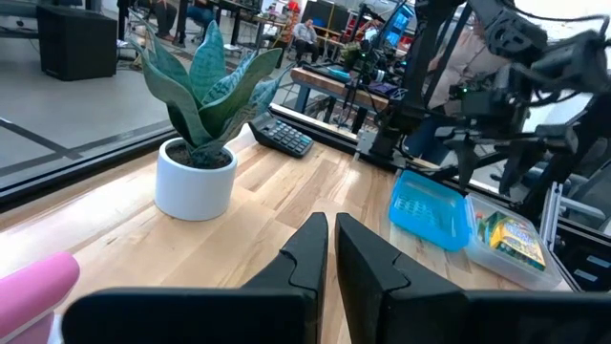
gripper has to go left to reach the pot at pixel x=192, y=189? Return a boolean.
true
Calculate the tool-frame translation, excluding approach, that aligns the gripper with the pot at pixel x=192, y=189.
0.150 m left; 0.088 m down
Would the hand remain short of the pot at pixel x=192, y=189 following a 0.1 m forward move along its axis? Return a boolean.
true
